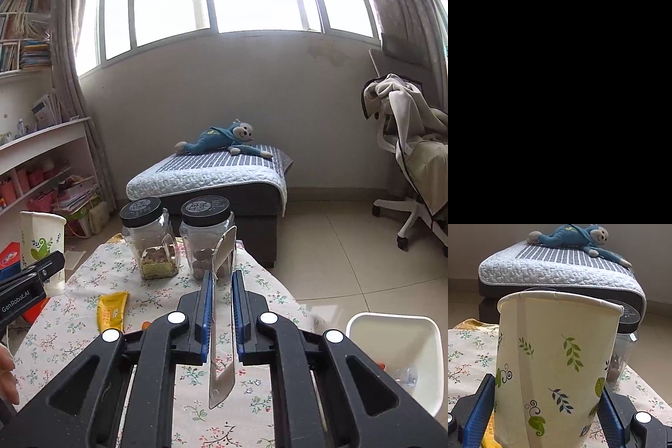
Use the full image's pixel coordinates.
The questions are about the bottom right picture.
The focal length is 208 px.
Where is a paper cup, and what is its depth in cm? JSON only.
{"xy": [554, 376], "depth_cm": 8.7}
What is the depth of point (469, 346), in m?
0.477
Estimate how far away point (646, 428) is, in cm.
6.7
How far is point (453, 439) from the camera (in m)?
0.066
